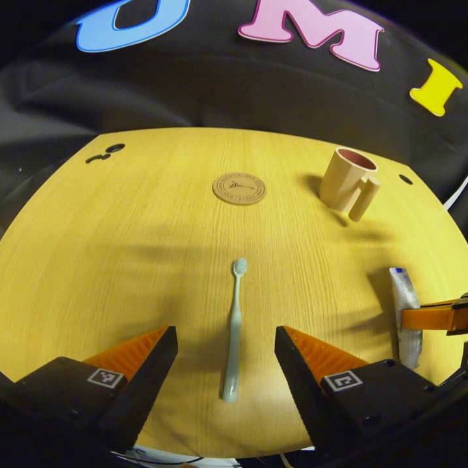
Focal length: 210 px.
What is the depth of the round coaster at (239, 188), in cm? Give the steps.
Actual size ≈ 9.4 cm
Opposite edges: (212, 188), (266, 188)
Size in the image = 266 - 212 = 54 px
Distance = focal length · actual size / size in the image = 210 · 9.4 / 54 = 36.6 cm
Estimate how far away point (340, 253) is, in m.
0.26
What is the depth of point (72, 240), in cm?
23.9
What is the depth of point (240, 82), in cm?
38.2
